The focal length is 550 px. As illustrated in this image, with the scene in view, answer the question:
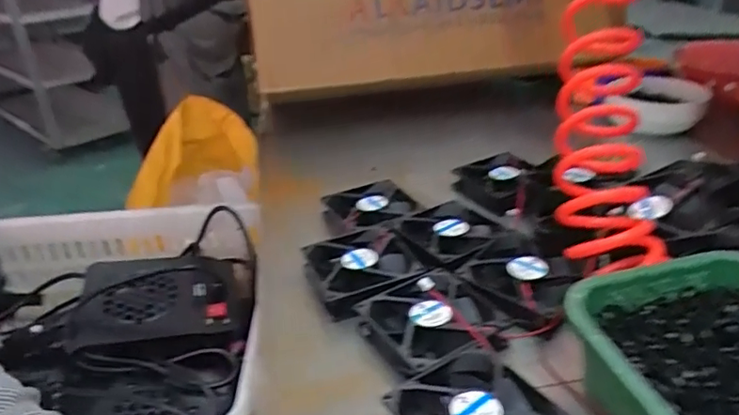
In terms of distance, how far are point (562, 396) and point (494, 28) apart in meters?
0.607

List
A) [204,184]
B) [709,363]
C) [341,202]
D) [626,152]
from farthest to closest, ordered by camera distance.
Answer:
[204,184], [341,202], [626,152], [709,363]

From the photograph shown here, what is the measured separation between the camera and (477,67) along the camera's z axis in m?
0.916

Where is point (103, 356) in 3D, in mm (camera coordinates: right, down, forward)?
(-339, 190, 701)

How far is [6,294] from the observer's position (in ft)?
2.863

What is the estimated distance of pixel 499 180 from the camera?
0.647 metres

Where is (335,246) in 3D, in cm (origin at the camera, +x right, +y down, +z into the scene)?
(-3.4, 3.9, 54.6)

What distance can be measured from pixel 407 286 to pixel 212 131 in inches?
33.74

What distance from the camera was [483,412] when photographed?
0.352 m

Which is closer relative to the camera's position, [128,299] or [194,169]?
[128,299]

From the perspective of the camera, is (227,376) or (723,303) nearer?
(723,303)

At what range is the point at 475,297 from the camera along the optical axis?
462 mm

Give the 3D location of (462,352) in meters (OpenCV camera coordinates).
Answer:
(0.068, 0.107, 0.406)

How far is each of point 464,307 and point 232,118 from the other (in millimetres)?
878

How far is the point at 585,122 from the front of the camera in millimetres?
456

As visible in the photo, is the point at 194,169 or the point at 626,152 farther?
the point at 194,169

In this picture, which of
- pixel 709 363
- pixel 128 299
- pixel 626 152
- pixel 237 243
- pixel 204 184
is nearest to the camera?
pixel 709 363

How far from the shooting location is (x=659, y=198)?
49.1 centimetres

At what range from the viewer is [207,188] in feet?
4.142

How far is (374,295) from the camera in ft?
1.551

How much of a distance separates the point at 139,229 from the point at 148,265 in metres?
0.088

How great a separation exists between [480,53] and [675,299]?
0.582 meters

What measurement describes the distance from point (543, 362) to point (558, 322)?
0.109ft
